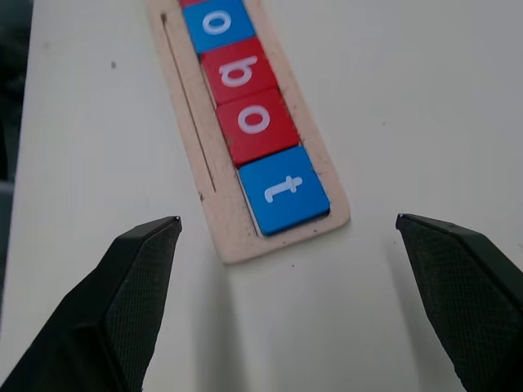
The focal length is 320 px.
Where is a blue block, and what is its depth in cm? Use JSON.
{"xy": [282, 185], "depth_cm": 13.6}
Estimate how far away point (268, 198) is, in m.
0.135
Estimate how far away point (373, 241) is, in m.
0.139
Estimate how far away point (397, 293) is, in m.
0.133
